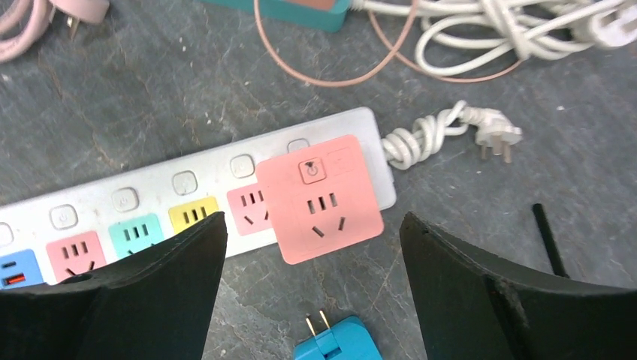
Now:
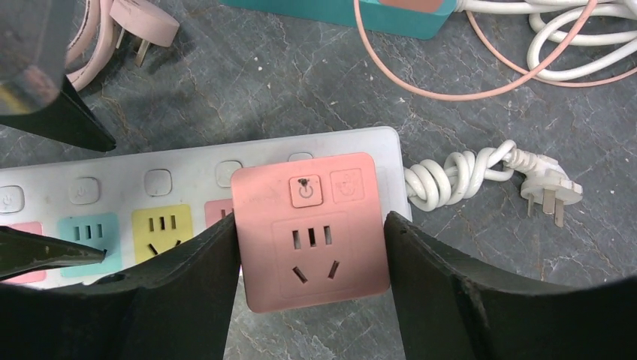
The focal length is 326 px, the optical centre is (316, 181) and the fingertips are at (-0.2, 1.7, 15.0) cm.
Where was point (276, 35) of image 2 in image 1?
[200, 20]
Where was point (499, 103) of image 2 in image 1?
[391, 91]
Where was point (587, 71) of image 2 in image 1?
[466, 68]
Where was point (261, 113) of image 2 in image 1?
[184, 88]
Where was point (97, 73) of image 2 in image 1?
[33, 42]
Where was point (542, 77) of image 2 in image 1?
[430, 72]
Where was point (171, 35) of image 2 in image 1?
[102, 13]
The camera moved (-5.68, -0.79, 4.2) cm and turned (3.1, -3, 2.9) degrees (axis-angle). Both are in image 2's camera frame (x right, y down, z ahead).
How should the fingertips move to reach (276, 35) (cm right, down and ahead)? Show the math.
Same point in image 1: (200, 20)
Lens distortion: small
With the camera's turn undone = (200, 20) rotated by (-3.1, 3, -2.9) degrees = (214, 49)
Parallax in x = 214 - 276 = -62 px
Pixels from centre = 214 - 316 = -102 px
Depth = (focal length * move right - pixels from centre * move ahead) / parallax = (326 * (-5.68) - (-102) * 4.2) / (-62) = (-1851.68 - (-428.4)) / (-62) = -1423.28 / (-62) = 23.0 cm
Right of the camera = (x - centre x) * depth / focal length = (276 - 316) * 23.0 / 326 = -2.8 cm
Down from the camera = (y - centre y) * depth / focal length = (35 - 181) * 23.0 / 326 = -10.3 cm
Offset = (right, down, depth) - fingertips = (-2.8, -10.3, 23.0) - (-0.2, 1.7, 15.0) = (-2.6, -12.0, 8.0) cm
Between the fingers? no
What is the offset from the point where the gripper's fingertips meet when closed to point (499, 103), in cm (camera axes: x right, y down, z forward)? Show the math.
Same point in image 1: (391, 91)
Lens distortion: small
With the camera's turn undone = (391, 91) rotated by (-3.1, 3, -2.9) degrees = (404, 105)
Parallax in x = 404 - 499 = -95 px
Pixels from centre = 404 - 316 = 88 px
Depth = (focal length * move right - pixels from centre * move ahead) / parallax = (326 * (-5.68) - 88 * 4.2) / (-95) = (-1851.68 - 369.6) / (-95) = -2221.28 / (-95) = 23.4 cm
Right of the camera = (x - centre x) * depth / focal length = (499 - 316) * 23.4 / 326 = 13.1 cm
Down from the camera = (y - centre y) * depth / focal length = (103 - 181) * 23.4 / 326 = -5.6 cm
Offset = (right, down, depth) - fingertips = (13.1, -5.6, 23.4) - (-0.2, 1.7, 15.0) = (13.3, -7.3, 8.4) cm
Between the fingers? no
